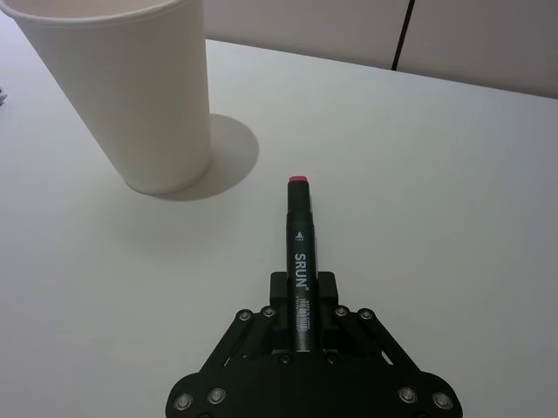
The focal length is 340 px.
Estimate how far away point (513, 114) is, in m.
0.281
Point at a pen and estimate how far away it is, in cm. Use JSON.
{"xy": [301, 243], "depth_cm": 17.3}
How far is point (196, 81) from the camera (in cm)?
18.5
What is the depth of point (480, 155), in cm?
24.8
